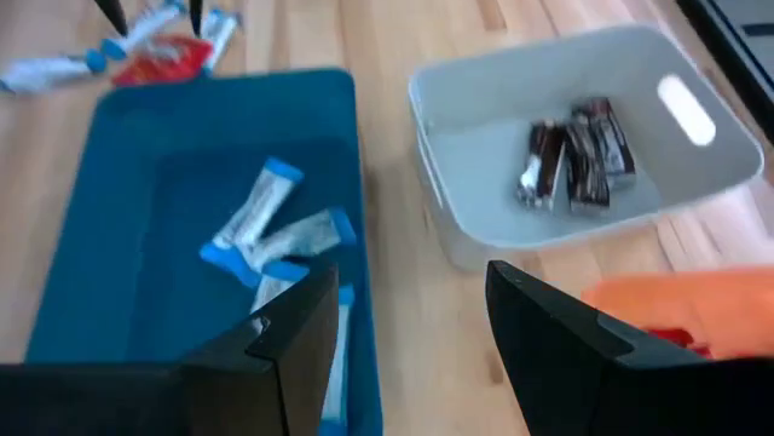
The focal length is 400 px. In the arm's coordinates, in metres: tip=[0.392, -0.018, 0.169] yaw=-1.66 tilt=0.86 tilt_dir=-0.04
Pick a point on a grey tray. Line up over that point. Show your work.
Grey tray: at (485, 90)
Where the gripper would land: (414, 368)
Gap right in the picture ~ 0.060 m
Gap up in the picture ~ 0.192 m
Picture right, in the arm's axes = (cos(yaw), sin(yaw)) = (cos(-1.66), sin(-1.66)) = (-0.089, -0.996)
Picture up, in the arm's axes = (-sin(yaw), cos(yaw)) = (0.996, -0.089)
Move = gap right * picture right + gap up * picture up = 0.060 * (-0.089, -0.996) + 0.192 * (0.996, -0.089) = (0.186, -0.077) m
New position = tip + move = (0.392, -0.018) + (0.186, -0.077) = (0.578, -0.095) m
Distance to move = sqrt(0.186**2 + (-0.077)**2) = 0.201 m
Lined up already (within 0.02 m)? 0.201 >= 0.02, so no
